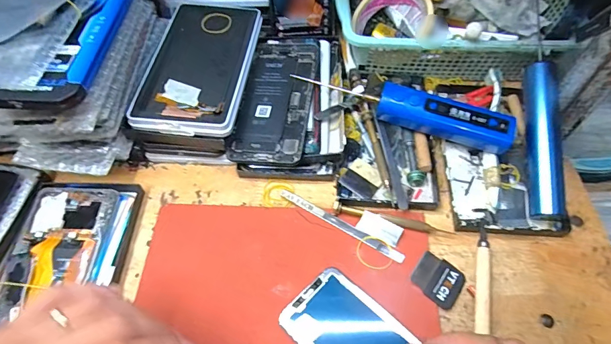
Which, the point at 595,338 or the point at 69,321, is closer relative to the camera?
the point at 69,321

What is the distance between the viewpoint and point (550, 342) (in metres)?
0.309

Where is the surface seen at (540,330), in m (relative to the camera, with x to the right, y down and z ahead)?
(0.193, 0.130, 0.313)

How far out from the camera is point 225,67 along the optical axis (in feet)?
1.289

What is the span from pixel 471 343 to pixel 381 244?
4.38 inches

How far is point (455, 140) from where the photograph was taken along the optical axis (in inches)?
15.95

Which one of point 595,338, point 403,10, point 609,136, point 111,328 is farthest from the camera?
point 609,136

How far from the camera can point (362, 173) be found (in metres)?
0.383

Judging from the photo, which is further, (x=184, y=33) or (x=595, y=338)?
(x=184, y=33)

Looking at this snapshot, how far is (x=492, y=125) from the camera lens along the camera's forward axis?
0.362m

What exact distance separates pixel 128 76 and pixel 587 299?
0.461 m

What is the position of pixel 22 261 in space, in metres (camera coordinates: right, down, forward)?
(-0.238, 0.075, 0.320)

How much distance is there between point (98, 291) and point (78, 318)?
0.079ft

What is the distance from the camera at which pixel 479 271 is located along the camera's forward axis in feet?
1.070

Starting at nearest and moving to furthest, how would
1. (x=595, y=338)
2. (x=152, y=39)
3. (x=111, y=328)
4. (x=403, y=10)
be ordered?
1. (x=111, y=328)
2. (x=595, y=338)
3. (x=152, y=39)
4. (x=403, y=10)

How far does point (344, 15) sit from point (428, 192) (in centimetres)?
21.0

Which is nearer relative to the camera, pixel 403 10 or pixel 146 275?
pixel 146 275

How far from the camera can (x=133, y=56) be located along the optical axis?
1.251 ft

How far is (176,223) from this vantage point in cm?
36.4

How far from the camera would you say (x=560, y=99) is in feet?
1.205

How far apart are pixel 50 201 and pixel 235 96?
0.653 ft

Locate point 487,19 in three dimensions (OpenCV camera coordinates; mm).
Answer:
(225, -188, 469)

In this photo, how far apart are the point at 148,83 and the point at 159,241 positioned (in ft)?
0.518
